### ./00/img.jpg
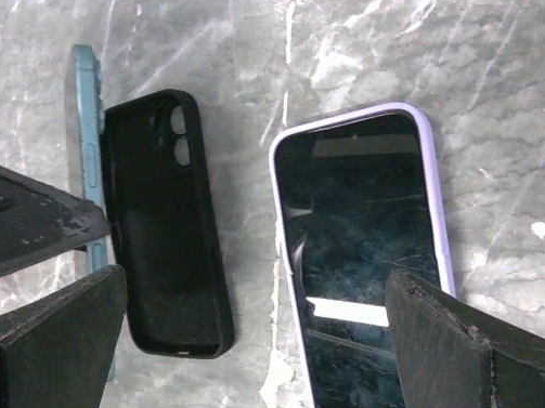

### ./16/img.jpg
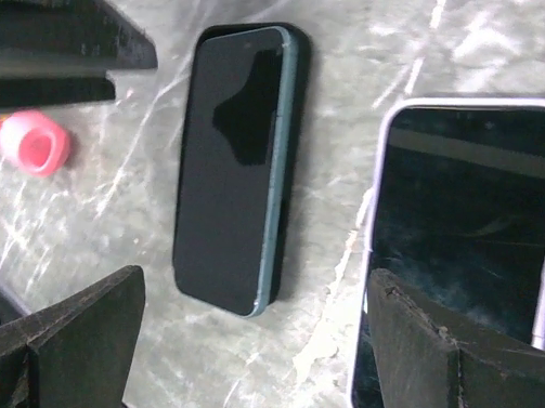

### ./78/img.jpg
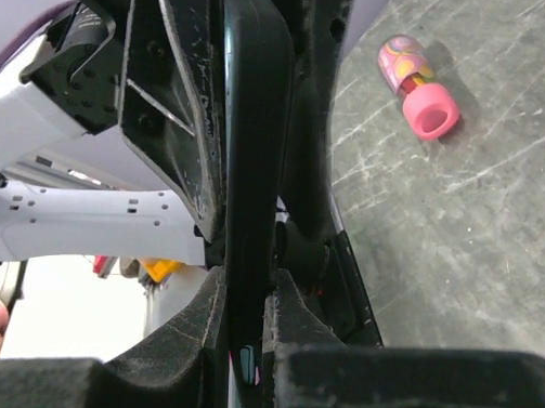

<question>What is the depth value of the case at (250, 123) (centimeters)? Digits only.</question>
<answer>10.0</answer>
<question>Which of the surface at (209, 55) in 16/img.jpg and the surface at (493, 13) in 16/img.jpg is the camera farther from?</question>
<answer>surface at (209, 55) in 16/img.jpg</answer>
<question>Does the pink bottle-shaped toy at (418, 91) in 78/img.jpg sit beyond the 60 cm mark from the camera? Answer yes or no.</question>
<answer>no</answer>
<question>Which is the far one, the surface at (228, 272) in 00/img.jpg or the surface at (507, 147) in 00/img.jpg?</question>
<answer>surface at (228, 272) in 00/img.jpg</answer>
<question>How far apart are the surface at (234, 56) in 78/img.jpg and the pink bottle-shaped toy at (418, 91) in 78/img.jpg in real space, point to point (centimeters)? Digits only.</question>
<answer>35.8</answer>
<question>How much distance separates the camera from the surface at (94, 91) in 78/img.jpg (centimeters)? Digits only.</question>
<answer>28.4</answer>
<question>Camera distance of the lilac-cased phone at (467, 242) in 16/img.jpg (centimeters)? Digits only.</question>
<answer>18.7</answer>
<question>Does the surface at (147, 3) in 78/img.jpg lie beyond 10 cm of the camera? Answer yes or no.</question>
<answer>yes</answer>
